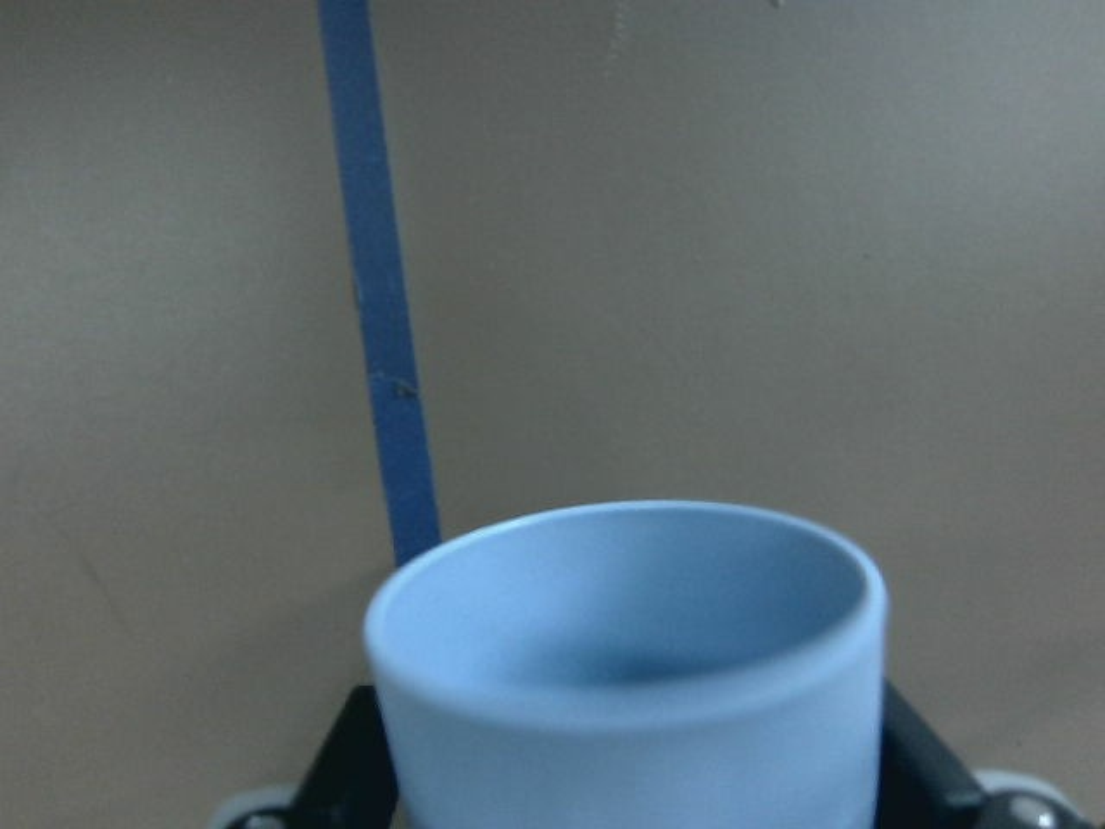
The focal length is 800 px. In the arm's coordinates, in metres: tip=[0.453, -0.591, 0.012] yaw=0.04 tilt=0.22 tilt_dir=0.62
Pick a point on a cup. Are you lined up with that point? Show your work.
Cup: at (631, 664)
Spot straight below the gripper: (602, 687)
Error right in the picture ~ 0.000 m
Error up in the picture ~ 0.011 m
Picture right, in the arm's axes = (cos(yaw), sin(yaw)) = (cos(0.04), sin(0.04)) = (0.999, 0.040)
Picture up, in the arm's axes = (-sin(yaw), cos(yaw)) = (-0.040, 0.999)
Move = error right * picture right + error up * picture up = 0.000 * (0.999, 0.040) + 0.011 * (-0.040, 0.999) = (0.000, 0.011) m
Target = tip + move = (0.453, -0.591) + (0.000, 0.011) = (0.453, -0.580) m
Distance to move = sqrt(0.000**2 + 0.011**2) = 0.011 m
Lined up (within 0.02 m)? 0.011 < 0.02, so yes
